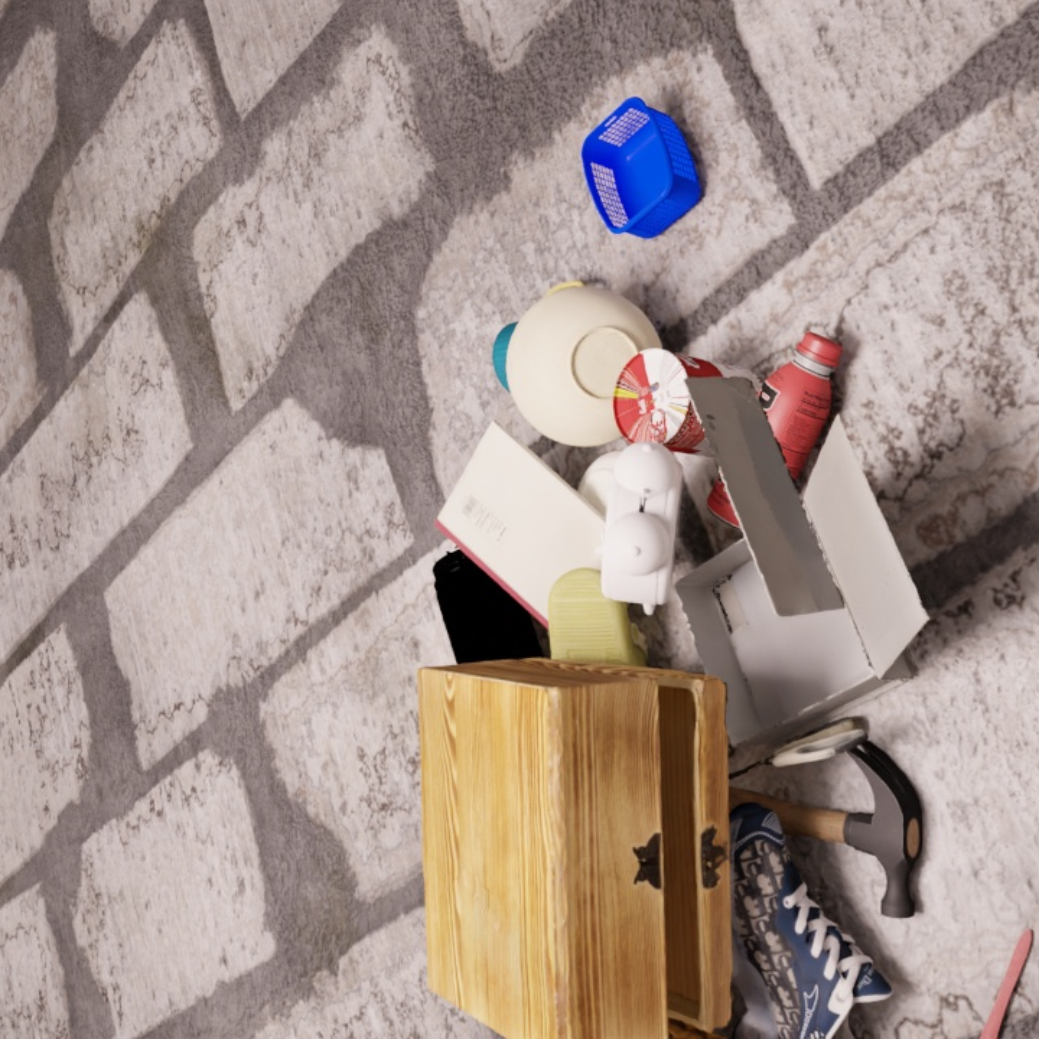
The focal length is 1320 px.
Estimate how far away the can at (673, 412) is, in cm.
116.7
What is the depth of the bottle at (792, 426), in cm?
113.7
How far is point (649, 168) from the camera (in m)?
1.229
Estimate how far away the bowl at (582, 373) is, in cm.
121.4
